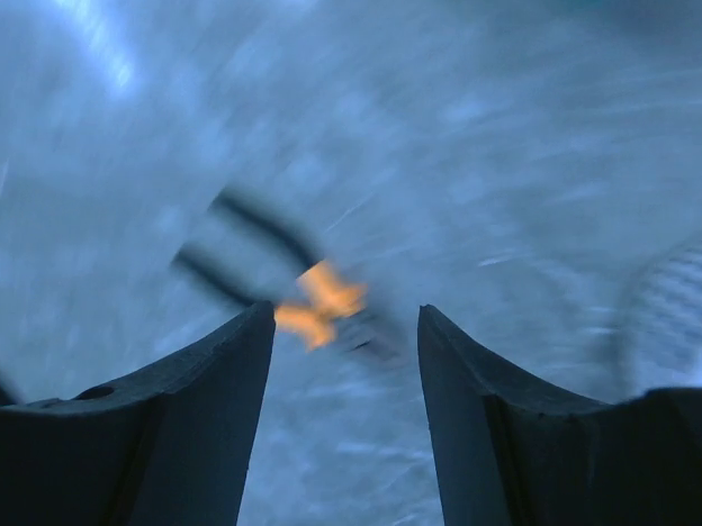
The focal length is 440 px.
pixel <538, 304> depth from viewpoint ... 28.4 cm
pixel <525, 96> depth from viewpoint ... 24.4 cm
pixel <413, 52> depth from viewpoint ... 23.1 cm
pixel <170, 510> depth from viewpoint ... 7.5 cm
pixel <294, 301> depth from viewpoint ... 26.2 cm
pixel <506, 150> depth from viewpoint ... 25.2 cm
depth reading for pixel <416, 75> ... 23.4 cm
measured distance pixel <538, 304> to pixel <525, 96> ... 12.9 cm
